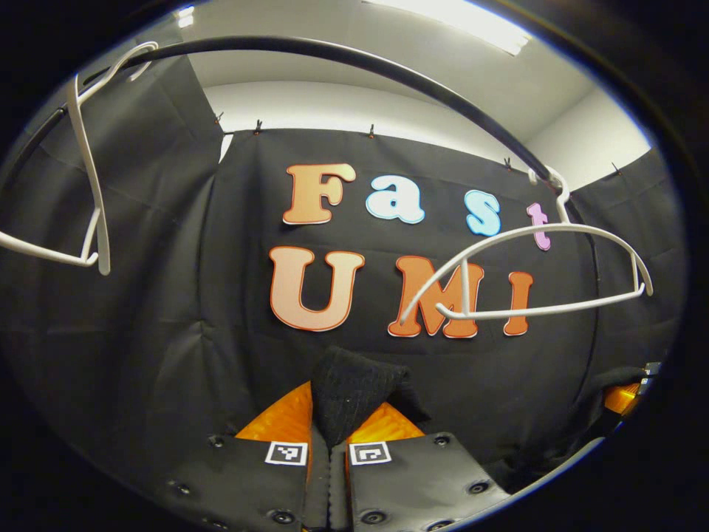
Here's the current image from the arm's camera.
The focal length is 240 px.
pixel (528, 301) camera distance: 79cm
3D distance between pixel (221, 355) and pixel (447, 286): 85cm
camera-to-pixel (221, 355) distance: 70cm
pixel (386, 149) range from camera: 91cm
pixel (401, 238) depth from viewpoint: 82cm
